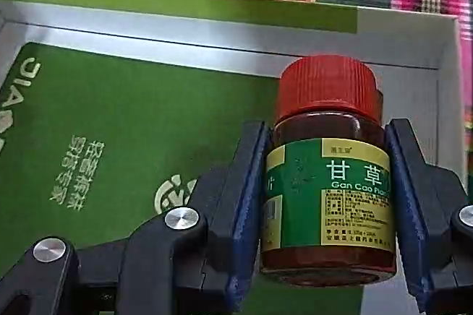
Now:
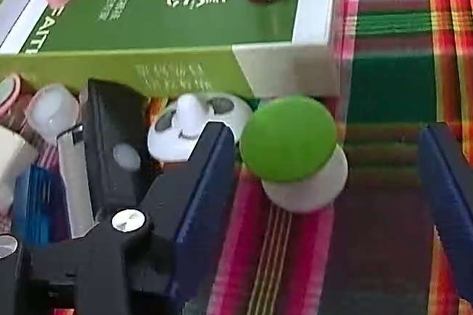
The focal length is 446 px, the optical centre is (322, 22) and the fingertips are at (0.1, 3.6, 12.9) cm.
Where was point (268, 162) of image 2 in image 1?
out of view
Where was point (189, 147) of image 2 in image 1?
out of view
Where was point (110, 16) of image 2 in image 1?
[67, 202]
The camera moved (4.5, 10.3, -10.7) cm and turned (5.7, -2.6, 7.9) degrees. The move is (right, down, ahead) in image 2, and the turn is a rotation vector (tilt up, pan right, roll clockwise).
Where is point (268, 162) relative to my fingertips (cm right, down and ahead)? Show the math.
Match in image 1: out of view, so can't triangulate
Depth by eye ≈ 13.8 cm
Right of the camera ≈ -1.7 cm
Down from the camera ≈ 4.5 cm
Offset = (right, down, depth) − fingertips = (-1.7, 4.5, 13.8) − (0.1, 3.6, 12.9) = (-1.8, 0.9, 0.9) cm
Between the fingers? maybe
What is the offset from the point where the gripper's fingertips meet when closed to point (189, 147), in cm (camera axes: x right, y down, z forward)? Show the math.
Match in image 1: out of view, so can't triangulate
Depth by eye ≈ 15.7 cm
Right of the camera ≈ -5.0 cm
Down from the camera ≈ 4.7 cm
Offset = (right, down, depth) − fingertips = (-5.0, 4.7, 15.7) − (0.1, 3.6, 12.9) = (-5.1, 1.1, 2.8) cm
Between the fingers? no
